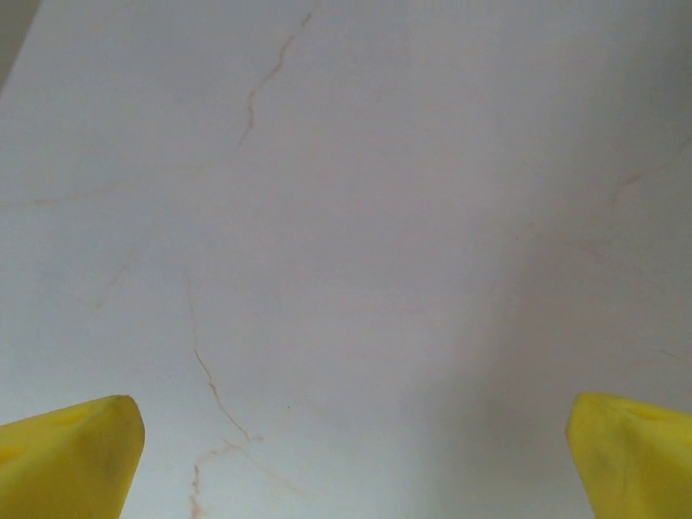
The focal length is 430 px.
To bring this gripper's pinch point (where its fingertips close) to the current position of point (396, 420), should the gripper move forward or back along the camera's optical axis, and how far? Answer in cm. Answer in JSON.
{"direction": "forward", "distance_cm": 7.5}

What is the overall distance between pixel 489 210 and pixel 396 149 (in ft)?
0.18

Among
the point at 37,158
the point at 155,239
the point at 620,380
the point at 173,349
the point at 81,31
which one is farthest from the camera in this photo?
the point at 81,31

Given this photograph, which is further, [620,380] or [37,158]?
[37,158]

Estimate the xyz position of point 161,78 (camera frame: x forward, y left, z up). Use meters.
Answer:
(0.256, 0.112, 0.109)

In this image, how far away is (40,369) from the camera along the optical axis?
0.679 ft

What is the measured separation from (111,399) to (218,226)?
134 millimetres

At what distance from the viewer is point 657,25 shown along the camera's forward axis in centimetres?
20.2

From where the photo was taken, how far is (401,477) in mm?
162

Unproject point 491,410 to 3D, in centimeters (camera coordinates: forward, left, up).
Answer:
(16.3, -5.6, -5.8)

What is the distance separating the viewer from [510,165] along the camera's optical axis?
19.3 centimetres

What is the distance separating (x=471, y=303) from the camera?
177mm

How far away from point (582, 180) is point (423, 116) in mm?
79

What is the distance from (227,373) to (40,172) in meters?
0.17

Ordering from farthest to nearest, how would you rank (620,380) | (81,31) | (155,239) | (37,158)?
(81,31) > (37,158) > (155,239) > (620,380)

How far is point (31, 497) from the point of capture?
0.07 metres

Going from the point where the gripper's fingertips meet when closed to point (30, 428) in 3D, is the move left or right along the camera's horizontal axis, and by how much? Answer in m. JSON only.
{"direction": "left", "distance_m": 0.059}

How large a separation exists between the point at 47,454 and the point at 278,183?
163mm

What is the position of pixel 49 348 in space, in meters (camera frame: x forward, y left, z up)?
(0.210, 0.148, -0.045)

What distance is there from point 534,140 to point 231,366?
172mm

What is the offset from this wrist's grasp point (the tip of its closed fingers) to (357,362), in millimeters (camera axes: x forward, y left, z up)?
(85, -3, -9)

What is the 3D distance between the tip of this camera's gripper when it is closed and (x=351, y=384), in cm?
8.4

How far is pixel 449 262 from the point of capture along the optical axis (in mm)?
185

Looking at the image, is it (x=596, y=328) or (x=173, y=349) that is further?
(x=173, y=349)

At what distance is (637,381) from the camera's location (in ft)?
0.51

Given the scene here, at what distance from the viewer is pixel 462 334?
0.17m

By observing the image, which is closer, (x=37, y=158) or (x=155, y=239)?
(x=155, y=239)
